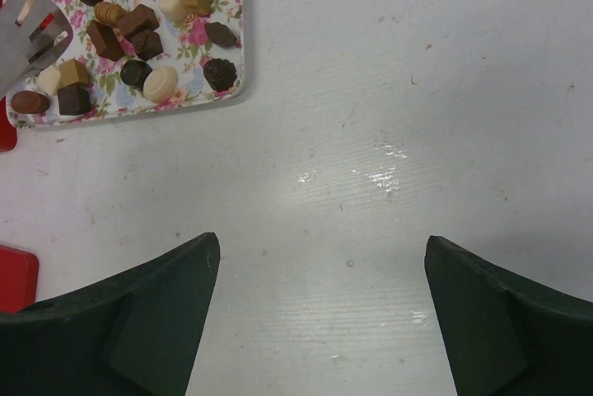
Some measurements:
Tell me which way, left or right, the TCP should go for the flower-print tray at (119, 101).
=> left
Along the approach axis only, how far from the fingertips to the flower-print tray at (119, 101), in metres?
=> 0.228m
